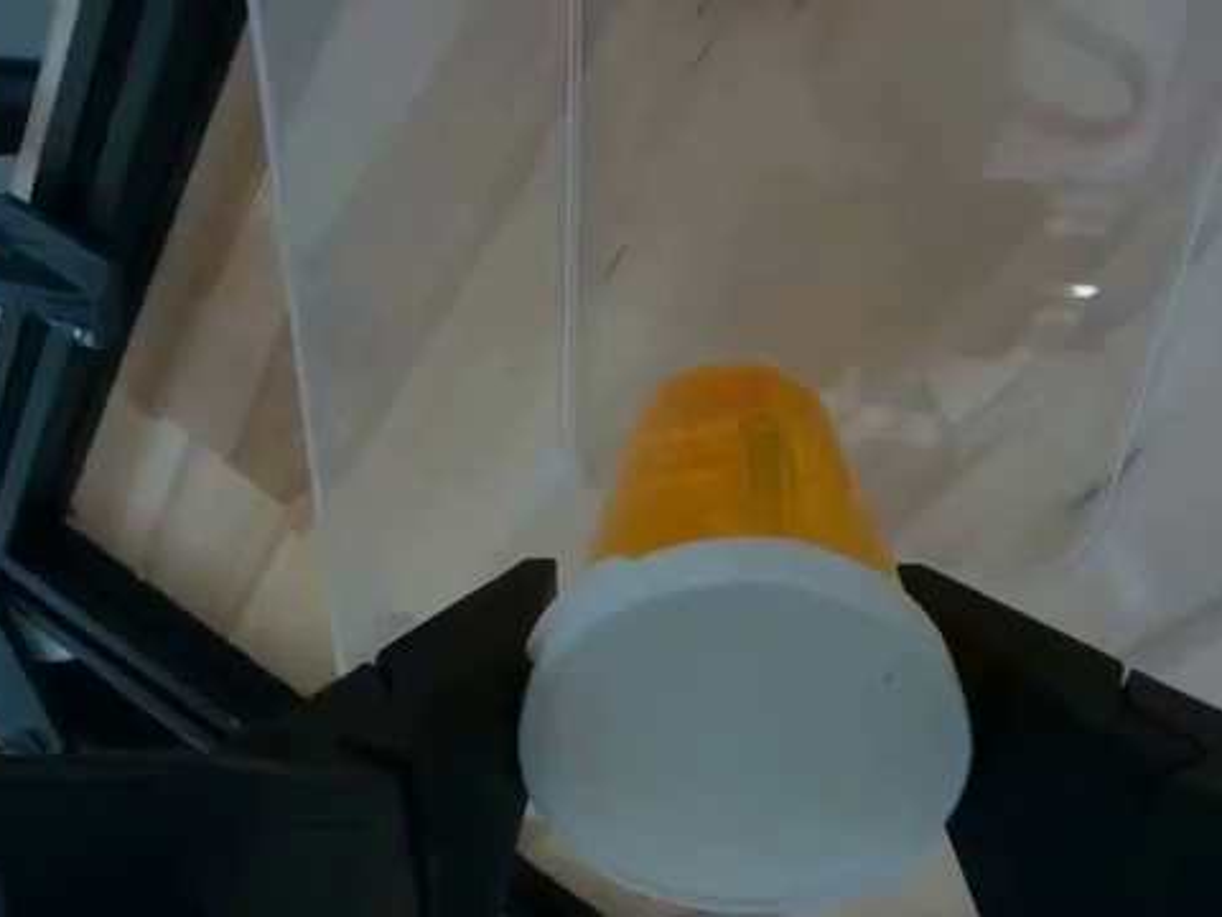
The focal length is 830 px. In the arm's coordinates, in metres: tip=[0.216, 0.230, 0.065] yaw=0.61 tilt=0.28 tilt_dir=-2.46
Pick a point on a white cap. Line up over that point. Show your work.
White cap: at (749, 747)
Where the gripper would land: (739, 608)
Gap right in the image ~ 0.008 m
Gap up in the image ~ 0.008 m, ignoring height (the point only appears below the landing spot because of the viewpoint)
Image right, in the arm's axes = (cos(yaw), sin(yaw)) = (cos(0.61), sin(0.61)) = (0.820, 0.573)
Image up, in the arm's axes = (-sin(yaw), cos(yaw)) = (-0.573, 0.820)
Move = gap right * image right + gap up * image up = 0.008 * (0.820, 0.573) + 0.008 * (-0.573, 0.820) = (0.002, 0.011) m
New position = tip + move = (0.216, 0.230) + (0.002, 0.011) = (0.218, 0.241) m
Distance to move = sqrt(0.002**2 + 0.011**2) = 0.011 m
Lined up before the move (within 0.02 m)? 0.011 < 0.02, so yes
